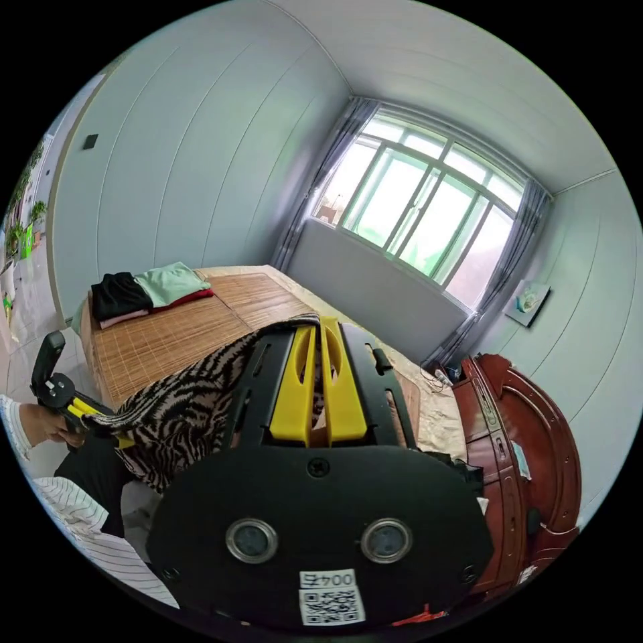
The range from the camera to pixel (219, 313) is 951 millimetres.
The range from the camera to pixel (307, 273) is 2491 millimetres.
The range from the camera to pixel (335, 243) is 2255 millimetres.
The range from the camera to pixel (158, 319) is 688 millimetres.
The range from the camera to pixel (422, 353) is 2221 millimetres.
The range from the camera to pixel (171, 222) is 1118 millimetres.
